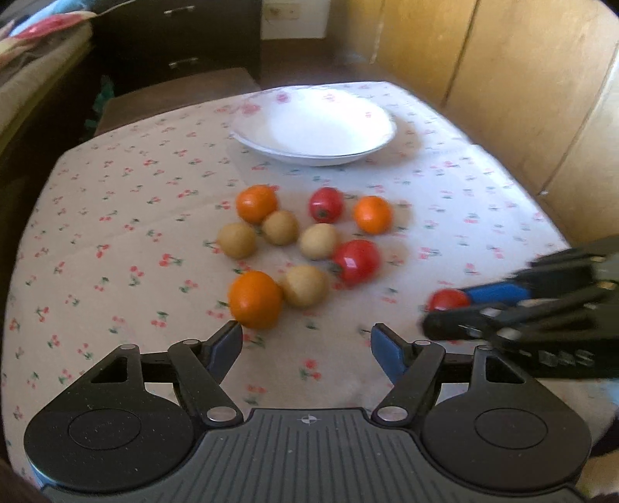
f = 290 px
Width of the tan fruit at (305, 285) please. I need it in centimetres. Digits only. 3.1
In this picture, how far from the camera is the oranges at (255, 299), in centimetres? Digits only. 16.4
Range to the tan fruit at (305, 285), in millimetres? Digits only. 175
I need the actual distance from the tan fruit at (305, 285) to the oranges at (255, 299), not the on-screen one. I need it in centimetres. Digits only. 3.2
